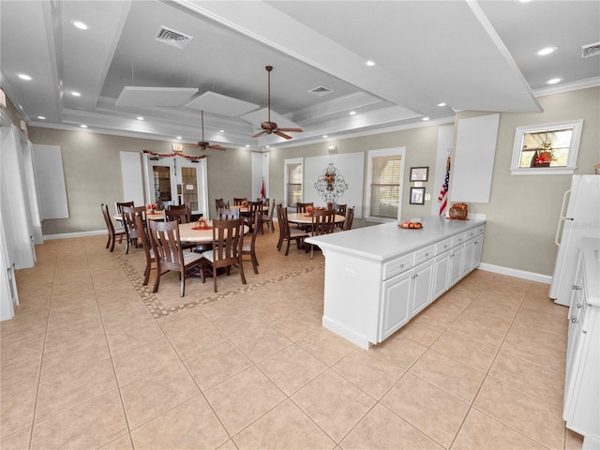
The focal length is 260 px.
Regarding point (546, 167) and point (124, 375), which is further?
point (546, 167)

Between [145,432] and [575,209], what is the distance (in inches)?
172

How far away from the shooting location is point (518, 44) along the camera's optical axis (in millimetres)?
2719

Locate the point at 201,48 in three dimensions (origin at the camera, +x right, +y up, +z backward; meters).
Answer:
(-1.29, 2.31, -3.44)

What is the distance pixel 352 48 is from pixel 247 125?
19.7 feet

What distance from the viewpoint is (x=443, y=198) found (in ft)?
17.1

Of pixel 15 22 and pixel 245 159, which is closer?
pixel 15 22

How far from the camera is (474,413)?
1.64 metres

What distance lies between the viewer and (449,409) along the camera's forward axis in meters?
1.67

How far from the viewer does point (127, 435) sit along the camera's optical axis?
4.82 ft

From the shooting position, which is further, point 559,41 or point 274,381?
point 559,41

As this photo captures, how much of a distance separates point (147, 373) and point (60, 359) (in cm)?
79

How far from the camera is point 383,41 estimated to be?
220 centimetres

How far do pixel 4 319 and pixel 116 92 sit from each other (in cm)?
438

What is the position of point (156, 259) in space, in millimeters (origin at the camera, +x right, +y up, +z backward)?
(-1764, -419, -3219)

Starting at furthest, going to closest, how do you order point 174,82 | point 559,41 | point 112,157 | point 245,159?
point 245,159, point 112,157, point 174,82, point 559,41

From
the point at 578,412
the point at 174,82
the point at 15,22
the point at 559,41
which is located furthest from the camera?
the point at 174,82

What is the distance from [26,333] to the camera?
7.91ft

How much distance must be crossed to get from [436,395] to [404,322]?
69 centimetres

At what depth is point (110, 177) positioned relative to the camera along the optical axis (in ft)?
21.8

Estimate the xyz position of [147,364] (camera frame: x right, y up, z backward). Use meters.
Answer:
(-1.18, -1.08, -2.04)

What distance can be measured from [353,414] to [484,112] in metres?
4.51

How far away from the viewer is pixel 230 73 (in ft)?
13.9
